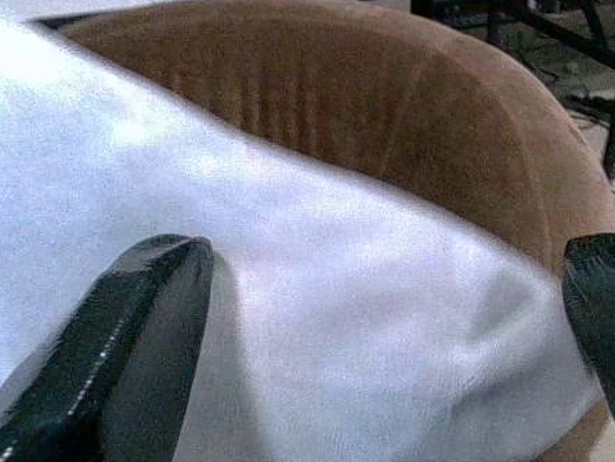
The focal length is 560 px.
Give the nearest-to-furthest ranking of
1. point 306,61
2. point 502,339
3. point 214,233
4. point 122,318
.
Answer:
point 122,318 → point 502,339 → point 214,233 → point 306,61

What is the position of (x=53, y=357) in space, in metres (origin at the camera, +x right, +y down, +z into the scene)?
(-0.028, 0.014, 0.064)

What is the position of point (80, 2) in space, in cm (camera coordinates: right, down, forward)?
(-34.7, -35.2, 87.8)

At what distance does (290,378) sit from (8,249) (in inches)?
2.09

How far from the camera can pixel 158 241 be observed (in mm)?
94

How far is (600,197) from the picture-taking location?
1.607 feet

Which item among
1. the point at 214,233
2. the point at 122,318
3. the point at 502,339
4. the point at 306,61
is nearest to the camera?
the point at 122,318

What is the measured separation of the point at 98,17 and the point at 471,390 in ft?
2.727

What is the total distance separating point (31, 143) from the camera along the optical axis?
10.9 cm

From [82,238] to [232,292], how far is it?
29 mm

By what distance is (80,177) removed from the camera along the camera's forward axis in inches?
4.43

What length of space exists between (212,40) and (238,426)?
69.1cm

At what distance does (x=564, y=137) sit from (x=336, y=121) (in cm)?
26.1

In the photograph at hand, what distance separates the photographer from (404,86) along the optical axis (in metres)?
0.629

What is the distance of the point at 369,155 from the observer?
651mm

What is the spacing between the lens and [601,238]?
0.311ft

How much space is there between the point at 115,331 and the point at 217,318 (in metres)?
0.040

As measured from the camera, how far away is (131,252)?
89 mm

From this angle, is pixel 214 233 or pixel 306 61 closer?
pixel 214 233

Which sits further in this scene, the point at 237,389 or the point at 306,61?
the point at 306,61

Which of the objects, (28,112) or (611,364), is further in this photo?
(28,112)

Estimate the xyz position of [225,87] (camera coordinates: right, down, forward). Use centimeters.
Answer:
(-10.3, -18.0, 71.6)

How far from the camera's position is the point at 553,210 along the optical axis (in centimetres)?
48.3
